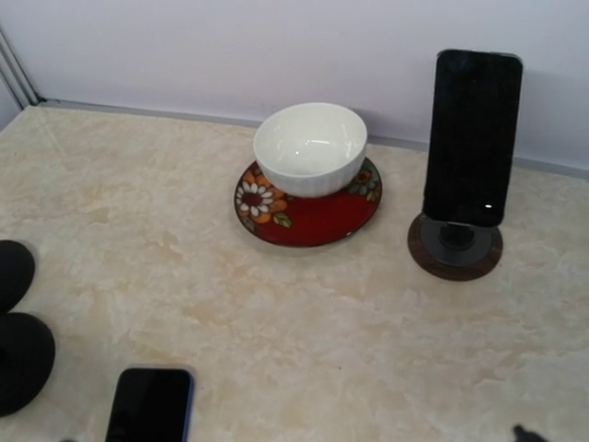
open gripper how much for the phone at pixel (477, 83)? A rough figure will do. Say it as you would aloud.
sixty-eight millimetres
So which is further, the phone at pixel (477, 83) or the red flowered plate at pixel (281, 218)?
the red flowered plate
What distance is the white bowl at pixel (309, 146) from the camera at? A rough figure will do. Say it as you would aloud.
five hundred seventeen millimetres
